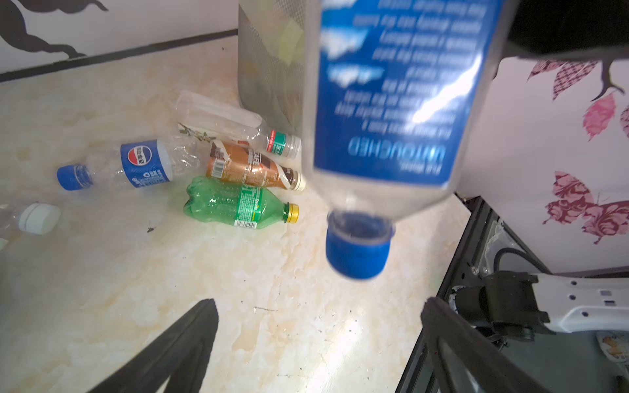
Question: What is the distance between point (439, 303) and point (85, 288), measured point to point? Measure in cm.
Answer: Approx. 37.4 cm.

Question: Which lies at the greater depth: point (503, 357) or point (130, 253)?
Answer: Point (130, 253).

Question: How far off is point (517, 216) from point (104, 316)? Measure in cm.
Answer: Approx. 85.2 cm.

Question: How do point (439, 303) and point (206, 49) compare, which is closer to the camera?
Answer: Point (439, 303).

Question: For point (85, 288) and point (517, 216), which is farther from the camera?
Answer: Point (517, 216).

